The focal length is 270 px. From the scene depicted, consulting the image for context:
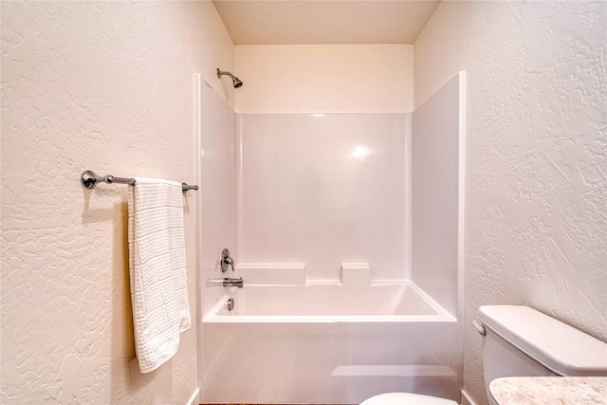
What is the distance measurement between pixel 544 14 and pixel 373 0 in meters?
1.09

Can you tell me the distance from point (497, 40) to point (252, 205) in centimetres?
190

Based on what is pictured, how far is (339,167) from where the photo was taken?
7.70 feet

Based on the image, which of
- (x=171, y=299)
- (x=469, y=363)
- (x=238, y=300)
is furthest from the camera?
(x=238, y=300)

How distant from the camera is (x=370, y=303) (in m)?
2.27

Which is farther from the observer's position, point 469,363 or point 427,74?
point 427,74

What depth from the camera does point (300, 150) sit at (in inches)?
92.8

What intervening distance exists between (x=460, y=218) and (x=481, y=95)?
2.12 feet

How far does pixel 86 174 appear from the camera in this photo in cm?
77

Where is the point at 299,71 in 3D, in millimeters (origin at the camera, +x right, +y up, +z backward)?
(-36, 1117, -2316)

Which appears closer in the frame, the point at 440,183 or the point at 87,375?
the point at 87,375

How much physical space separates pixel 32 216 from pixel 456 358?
1.92m

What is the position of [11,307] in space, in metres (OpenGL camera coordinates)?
(-0.64, -0.23, -0.59)

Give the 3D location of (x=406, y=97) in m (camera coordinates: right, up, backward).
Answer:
(0.87, 0.90, -2.31)

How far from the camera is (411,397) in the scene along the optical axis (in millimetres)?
1167

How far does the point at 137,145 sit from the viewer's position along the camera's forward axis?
1.00 m

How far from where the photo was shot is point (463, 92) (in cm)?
149

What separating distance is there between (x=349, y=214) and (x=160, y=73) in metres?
1.69

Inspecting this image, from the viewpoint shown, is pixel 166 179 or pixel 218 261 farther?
pixel 218 261

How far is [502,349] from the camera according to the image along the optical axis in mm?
939

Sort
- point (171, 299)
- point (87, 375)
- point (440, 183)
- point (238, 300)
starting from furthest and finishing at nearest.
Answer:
point (238, 300)
point (440, 183)
point (171, 299)
point (87, 375)

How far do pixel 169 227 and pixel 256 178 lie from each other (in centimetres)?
132

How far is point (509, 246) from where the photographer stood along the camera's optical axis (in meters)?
1.16
